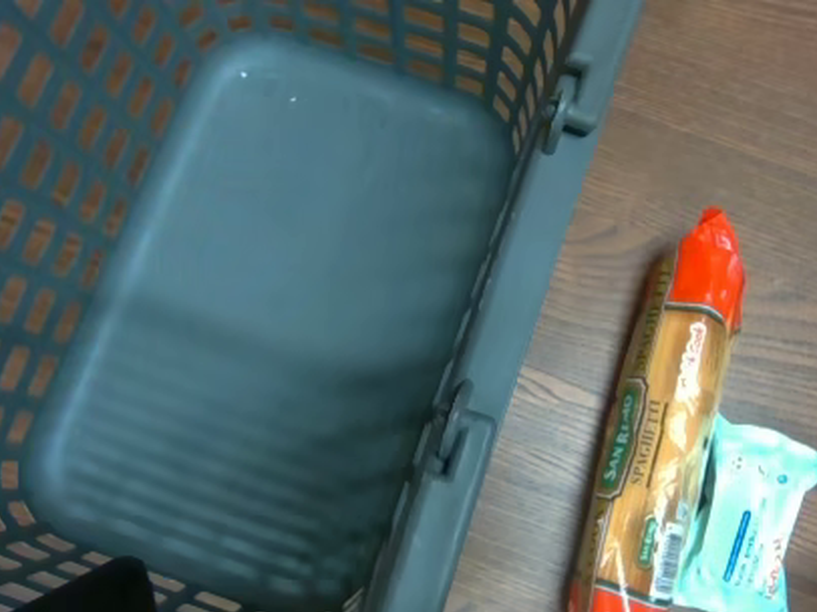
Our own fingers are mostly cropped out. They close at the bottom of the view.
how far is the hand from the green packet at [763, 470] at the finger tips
around 37.6 centimetres
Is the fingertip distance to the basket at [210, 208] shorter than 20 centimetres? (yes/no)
no
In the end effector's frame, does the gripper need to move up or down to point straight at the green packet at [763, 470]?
down
